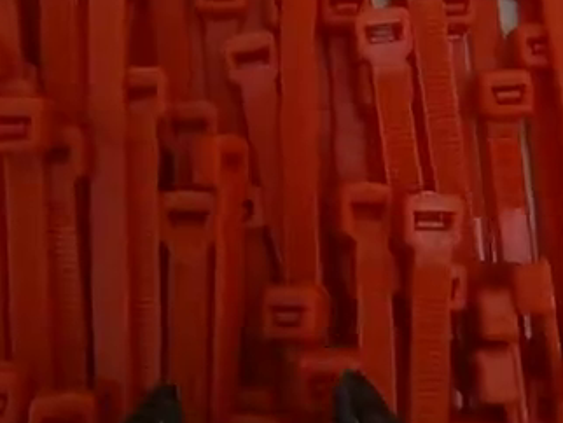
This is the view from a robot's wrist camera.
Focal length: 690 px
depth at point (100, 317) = 10.1 centimetres
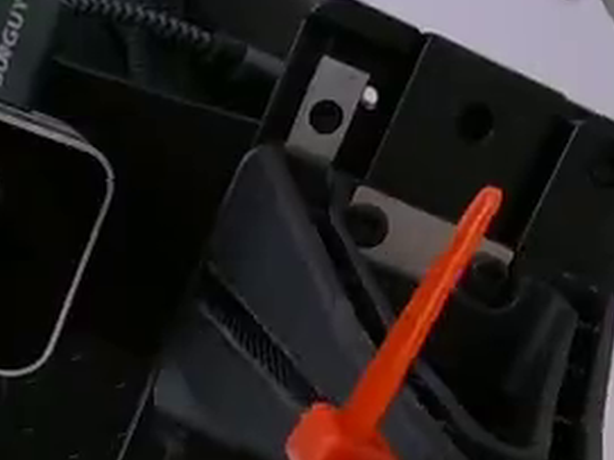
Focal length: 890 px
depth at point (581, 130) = 14.8 centimetres
